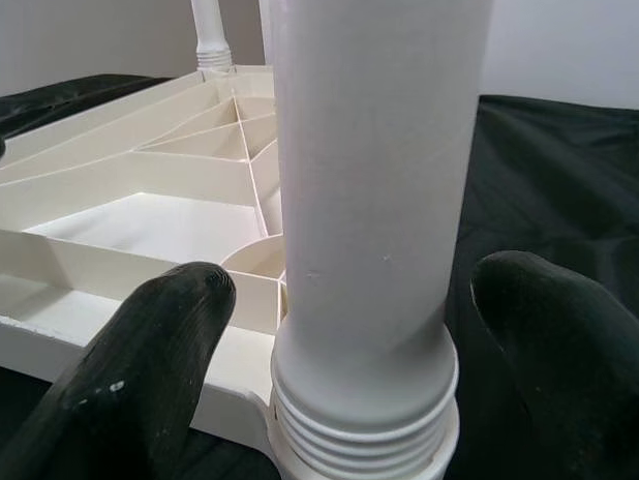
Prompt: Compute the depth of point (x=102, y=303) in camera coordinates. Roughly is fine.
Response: 0.21 m

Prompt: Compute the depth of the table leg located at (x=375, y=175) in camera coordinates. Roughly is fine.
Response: 0.06 m

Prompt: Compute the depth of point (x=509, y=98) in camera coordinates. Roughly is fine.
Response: 0.45 m

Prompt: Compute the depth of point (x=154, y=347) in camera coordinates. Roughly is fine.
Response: 0.07 m

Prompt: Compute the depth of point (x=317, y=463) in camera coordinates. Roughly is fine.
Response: 0.09 m

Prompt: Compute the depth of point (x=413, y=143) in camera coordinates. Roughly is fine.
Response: 0.06 m

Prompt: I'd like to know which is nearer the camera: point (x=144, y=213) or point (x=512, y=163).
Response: Point (x=144, y=213)

